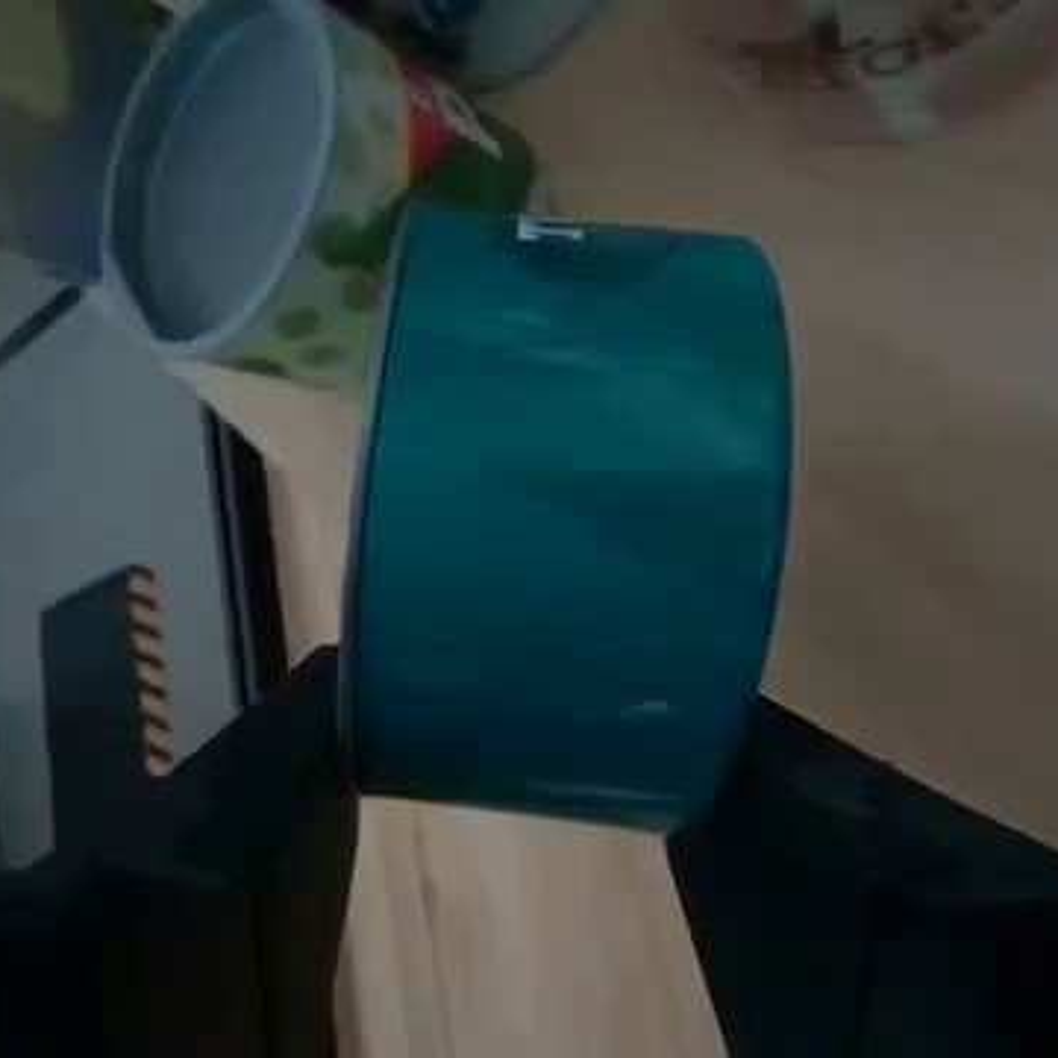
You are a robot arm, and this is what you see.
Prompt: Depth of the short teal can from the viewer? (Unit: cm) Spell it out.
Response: eight centimetres

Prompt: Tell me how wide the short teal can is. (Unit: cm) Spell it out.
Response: three centimetres

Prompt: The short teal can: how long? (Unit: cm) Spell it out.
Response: five centimetres

